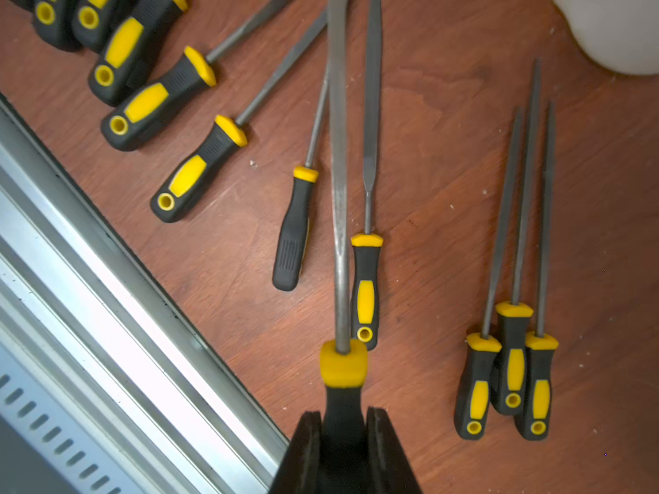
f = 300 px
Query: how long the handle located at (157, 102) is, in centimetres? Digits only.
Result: 6.0
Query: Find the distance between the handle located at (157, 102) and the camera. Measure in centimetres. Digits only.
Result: 14.1
